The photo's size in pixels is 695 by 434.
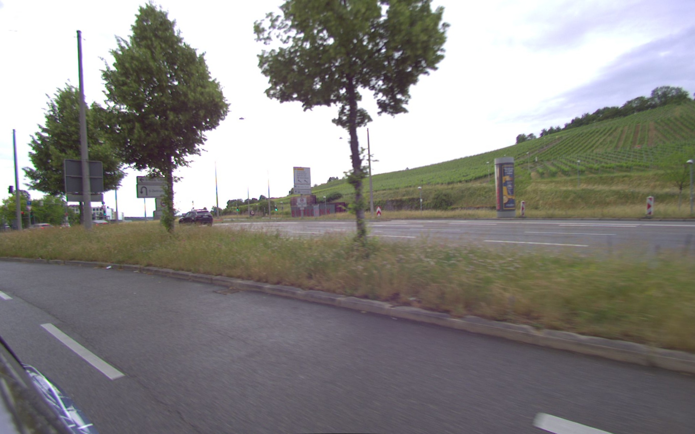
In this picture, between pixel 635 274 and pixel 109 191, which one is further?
pixel 109 191

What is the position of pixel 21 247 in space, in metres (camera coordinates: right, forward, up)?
(-14.52, 16.39, -1.41)

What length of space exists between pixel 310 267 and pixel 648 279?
18.5ft

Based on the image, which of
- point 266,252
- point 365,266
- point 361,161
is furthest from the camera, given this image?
point 266,252

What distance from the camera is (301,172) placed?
38.4 metres

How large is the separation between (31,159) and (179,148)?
53.4ft

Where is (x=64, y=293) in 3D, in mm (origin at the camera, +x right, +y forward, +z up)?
(-6112, 7940, -1664)

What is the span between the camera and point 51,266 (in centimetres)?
1375

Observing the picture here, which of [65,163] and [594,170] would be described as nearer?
[65,163]

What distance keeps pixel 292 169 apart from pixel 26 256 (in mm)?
24560

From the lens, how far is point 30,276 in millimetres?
11129

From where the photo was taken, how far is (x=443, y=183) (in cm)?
7819

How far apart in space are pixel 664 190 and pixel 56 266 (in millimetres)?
52421

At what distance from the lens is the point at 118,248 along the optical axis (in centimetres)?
1424

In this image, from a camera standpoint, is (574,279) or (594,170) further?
(594,170)

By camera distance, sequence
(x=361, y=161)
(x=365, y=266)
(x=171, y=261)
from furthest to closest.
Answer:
(x=171, y=261) → (x=361, y=161) → (x=365, y=266)

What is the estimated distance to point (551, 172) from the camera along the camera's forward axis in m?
78.1

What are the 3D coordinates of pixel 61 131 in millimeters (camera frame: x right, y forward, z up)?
(-18169, 23382, 5344)

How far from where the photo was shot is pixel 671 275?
4.95m

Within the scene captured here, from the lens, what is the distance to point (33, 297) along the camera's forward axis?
7.65 meters

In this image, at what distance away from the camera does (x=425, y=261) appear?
724cm

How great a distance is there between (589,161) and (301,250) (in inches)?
3505

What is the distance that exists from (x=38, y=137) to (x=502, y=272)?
2857 centimetres
